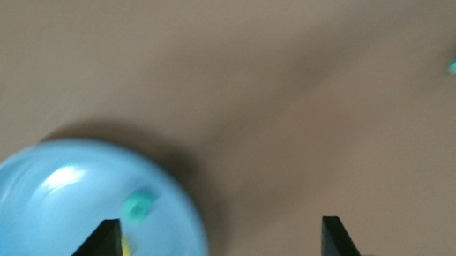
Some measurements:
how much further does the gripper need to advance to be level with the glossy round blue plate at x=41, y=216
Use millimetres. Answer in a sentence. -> The fingertips would come level with the glossy round blue plate at x=41, y=216 after a forward move of 128 mm.
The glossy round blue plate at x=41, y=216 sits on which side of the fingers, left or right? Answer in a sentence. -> In the photo, the glossy round blue plate at x=41, y=216 is found to the left of the gripper.
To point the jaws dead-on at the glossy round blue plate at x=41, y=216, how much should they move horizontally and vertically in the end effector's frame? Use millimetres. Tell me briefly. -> Shift 169 mm left and 54 mm down.
